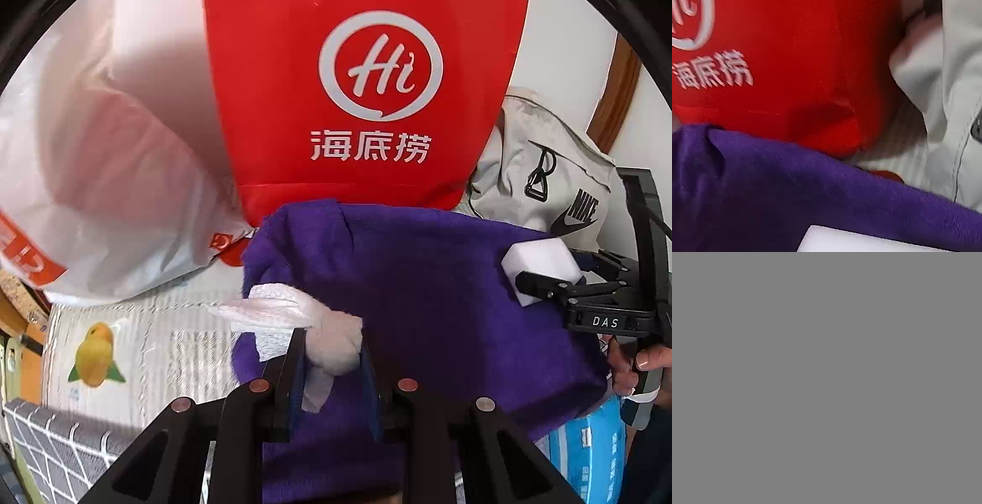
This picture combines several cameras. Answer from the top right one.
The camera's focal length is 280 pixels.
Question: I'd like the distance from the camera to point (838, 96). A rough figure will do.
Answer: 7 inches

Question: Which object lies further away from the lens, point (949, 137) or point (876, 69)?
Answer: point (876, 69)

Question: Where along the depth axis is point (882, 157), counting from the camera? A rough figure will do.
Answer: 9 inches

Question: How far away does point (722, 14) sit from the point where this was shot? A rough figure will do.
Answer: 6 inches

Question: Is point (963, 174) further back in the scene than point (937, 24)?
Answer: no

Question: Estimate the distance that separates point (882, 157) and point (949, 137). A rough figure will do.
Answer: 3 inches

